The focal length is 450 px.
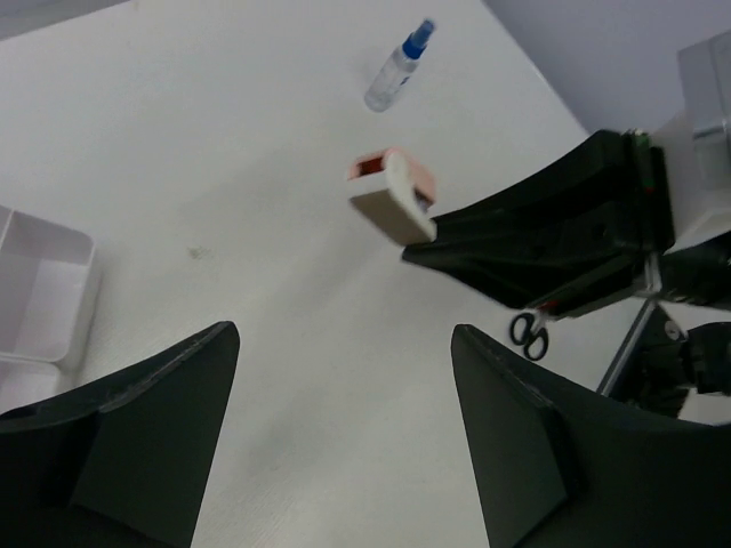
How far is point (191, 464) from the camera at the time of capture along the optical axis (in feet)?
0.364

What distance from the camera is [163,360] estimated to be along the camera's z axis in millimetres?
106

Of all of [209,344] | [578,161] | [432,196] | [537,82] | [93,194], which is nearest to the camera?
[209,344]

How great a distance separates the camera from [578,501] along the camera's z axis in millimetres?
65

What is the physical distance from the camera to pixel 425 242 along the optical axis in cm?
24.8

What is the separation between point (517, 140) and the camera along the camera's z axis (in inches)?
25.58

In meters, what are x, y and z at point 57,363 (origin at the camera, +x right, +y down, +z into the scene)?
(-0.198, 0.054, 0.288)

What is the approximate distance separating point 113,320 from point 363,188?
0.274m

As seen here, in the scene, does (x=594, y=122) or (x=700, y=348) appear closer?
(x=700, y=348)

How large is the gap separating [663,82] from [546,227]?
64.4cm

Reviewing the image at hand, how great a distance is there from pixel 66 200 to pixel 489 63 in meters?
0.595

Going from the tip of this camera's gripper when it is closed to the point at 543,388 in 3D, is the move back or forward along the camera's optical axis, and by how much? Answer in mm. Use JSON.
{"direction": "back", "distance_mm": 61}

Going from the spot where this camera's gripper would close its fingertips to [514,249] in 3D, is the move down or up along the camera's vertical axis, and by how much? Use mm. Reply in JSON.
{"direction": "up", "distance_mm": 33}

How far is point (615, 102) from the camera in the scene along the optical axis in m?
0.723

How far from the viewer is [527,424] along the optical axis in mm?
84

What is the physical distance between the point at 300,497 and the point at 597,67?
2.485ft

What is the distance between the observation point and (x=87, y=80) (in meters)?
0.418

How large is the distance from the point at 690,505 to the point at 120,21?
56.6 cm

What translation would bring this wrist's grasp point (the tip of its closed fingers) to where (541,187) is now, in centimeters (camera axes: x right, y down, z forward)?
(9.4, -6.3, 6.8)

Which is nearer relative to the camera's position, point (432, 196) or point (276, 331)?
point (432, 196)

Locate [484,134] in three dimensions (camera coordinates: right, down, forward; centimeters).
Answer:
(17.4, -20.6, 62.5)

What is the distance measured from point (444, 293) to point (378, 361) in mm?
119

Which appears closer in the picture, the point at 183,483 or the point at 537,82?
the point at 183,483

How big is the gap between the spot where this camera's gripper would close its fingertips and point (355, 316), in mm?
318

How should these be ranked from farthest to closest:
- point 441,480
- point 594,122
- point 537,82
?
point 594,122 > point 537,82 > point 441,480

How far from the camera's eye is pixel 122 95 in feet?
1.405

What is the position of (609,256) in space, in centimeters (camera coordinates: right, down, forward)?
(10.7, -1.1, 19.1)
